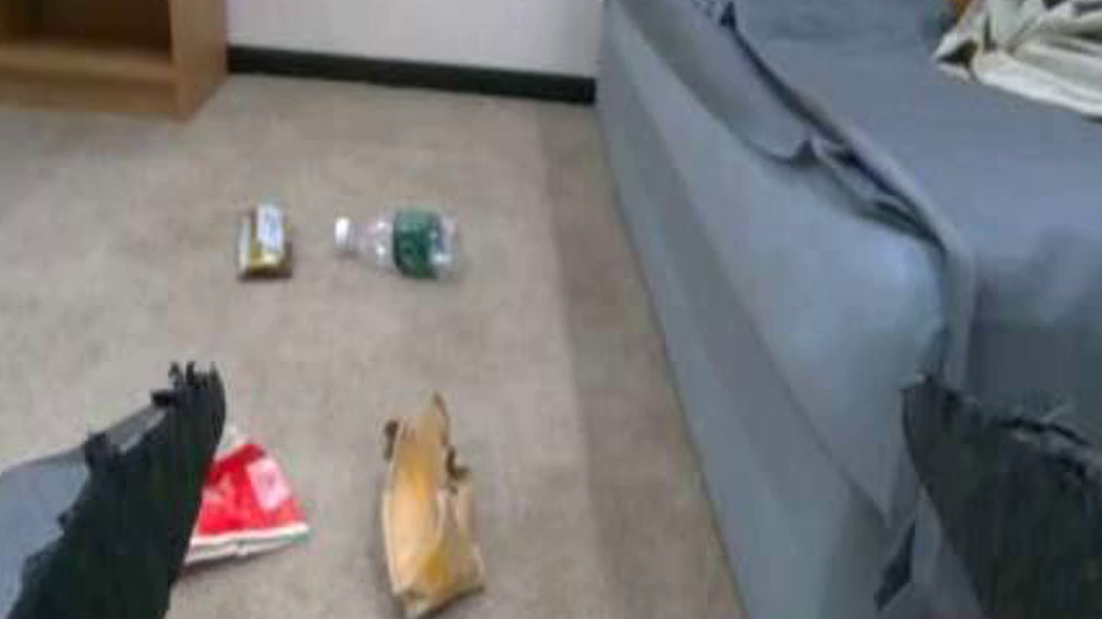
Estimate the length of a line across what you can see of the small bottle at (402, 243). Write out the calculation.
True span ≈ 17.8 cm
Edges: (336, 243), (457, 243)
Apparent span = 457 - 336 = 121 px
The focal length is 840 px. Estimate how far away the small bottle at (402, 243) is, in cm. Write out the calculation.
Depth = focal length · true span / apparent span = 840 · 17.8 / 121 = 123.6 cm
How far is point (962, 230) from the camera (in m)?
0.454
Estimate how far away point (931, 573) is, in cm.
46.7
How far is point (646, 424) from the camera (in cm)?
95.3
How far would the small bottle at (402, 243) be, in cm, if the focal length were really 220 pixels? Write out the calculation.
Depth = focal length · true span / apparent span = 220 · 17.8 / 121 = 32.4 cm
